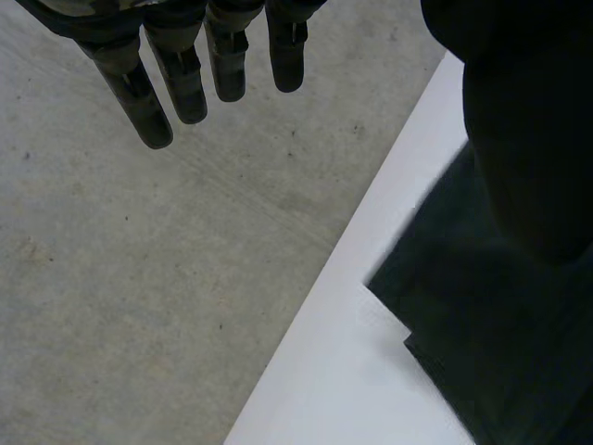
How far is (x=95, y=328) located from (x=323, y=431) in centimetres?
40.3

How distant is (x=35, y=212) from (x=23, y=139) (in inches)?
4.45

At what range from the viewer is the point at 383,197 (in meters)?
0.546

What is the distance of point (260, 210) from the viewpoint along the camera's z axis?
0.617 metres

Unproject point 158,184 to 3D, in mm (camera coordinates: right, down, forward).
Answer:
(-223, -66, 584)

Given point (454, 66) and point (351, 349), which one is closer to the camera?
point (351, 349)

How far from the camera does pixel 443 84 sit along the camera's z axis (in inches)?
23.47

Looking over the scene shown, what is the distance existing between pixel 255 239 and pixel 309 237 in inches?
3.73

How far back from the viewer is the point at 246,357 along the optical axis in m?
0.596

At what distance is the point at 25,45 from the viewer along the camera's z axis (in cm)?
55.6

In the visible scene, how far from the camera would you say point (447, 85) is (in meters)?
0.576

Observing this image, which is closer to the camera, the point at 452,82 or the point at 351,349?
the point at 351,349

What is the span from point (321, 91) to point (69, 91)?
1.351 ft

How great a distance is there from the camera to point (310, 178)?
2.100 ft

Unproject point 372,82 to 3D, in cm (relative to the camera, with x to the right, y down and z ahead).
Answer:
(13.9, -26.9, 67.8)

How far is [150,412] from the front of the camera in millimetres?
559
